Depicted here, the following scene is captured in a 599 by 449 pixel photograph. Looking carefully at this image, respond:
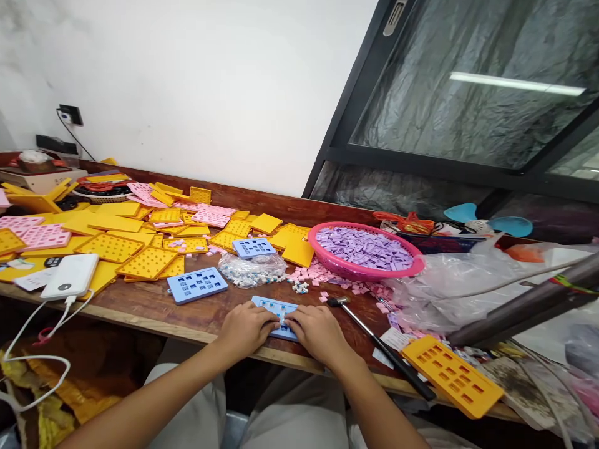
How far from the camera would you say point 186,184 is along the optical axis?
846 mm

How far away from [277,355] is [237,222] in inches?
23.82

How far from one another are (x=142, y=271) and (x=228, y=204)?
553 millimetres

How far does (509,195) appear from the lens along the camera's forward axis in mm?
1010

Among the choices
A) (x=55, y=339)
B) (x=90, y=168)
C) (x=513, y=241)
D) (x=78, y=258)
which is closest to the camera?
(x=78, y=258)

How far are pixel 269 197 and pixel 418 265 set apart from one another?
621 millimetres

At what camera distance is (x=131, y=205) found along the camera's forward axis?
679mm

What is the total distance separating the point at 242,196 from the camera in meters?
0.877

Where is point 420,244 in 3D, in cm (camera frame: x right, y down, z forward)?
(43.0, 9.9, 84.0)

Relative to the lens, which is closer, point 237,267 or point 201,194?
point 237,267

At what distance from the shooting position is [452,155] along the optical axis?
3.314 feet

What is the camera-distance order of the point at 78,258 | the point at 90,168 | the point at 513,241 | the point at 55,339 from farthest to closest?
the point at 513,241
the point at 90,168
the point at 55,339
the point at 78,258

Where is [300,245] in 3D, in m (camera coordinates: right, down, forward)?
(-0.004, 0.104, 0.737)

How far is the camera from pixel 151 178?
837 mm

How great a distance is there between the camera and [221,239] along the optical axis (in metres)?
0.678

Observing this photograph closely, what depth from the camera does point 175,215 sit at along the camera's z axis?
71.7 centimetres

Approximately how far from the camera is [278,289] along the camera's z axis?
54.6 centimetres

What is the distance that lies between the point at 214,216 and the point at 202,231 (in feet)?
0.364

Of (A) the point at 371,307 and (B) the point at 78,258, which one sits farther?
(A) the point at 371,307

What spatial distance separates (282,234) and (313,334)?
0.491m

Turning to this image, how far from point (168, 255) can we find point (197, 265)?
9.4cm

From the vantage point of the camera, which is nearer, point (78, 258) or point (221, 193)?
point (78, 258)

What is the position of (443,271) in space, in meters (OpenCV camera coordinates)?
(0.331, 0.148, 0.553)
